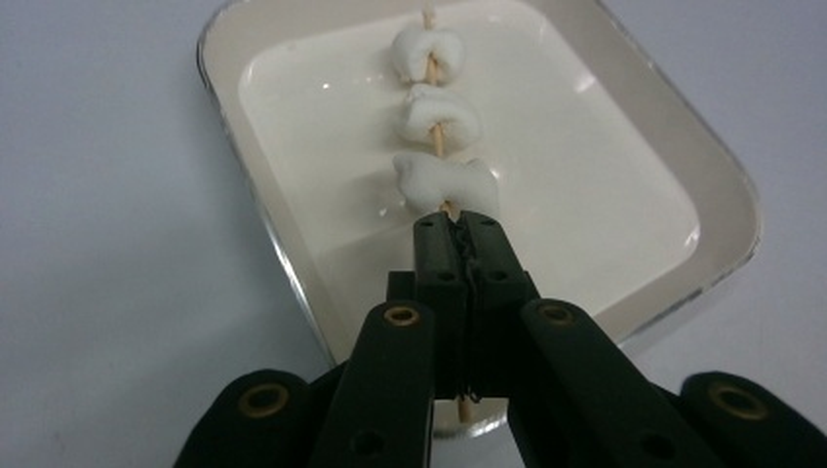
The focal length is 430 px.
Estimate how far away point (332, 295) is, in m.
0.12
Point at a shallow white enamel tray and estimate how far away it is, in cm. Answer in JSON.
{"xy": [630, 219], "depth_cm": 15.0}
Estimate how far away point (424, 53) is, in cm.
15.0
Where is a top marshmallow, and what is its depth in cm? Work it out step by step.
Position in the image: (418, 43)
Endpoints: (393, 53), (463, 53)
Size in the image = 463 − 393 = 70 px
Physical size ≈ 2.6 cm
Depth = focal length × physical size ÷ size in the image = 430 × 2.6 ÷ 70 = 16.0 cm
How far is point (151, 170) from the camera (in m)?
0.13
